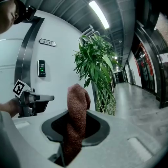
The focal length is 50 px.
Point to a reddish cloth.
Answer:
[77,101]

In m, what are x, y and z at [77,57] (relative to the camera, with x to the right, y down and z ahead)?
(-0.081, -0.364, 0.629)

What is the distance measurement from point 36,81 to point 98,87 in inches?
28.83

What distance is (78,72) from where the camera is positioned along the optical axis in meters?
0.834

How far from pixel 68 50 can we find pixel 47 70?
572mm

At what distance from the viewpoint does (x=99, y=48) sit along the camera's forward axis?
0.524m

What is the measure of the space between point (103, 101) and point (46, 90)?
2.310ft

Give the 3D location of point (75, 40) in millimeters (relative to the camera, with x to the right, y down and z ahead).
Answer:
(-184, -1084, 994)

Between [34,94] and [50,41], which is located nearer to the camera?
[34,94]

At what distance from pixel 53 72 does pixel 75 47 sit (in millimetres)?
818

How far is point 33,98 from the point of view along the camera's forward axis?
13.5cm

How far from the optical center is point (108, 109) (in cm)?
61.3

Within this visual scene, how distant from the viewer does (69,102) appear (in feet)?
0.277

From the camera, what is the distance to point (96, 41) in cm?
48.2

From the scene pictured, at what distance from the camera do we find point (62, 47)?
2.173ft

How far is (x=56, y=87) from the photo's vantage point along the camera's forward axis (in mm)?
515

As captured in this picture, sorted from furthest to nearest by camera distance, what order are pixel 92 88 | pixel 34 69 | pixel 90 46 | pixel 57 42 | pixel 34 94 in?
pixel 92 88 > pixel 57 42 > pixel 90 46 > pixel 34 69 > pixel 34 94

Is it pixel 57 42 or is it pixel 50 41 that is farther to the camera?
pixel 57 42
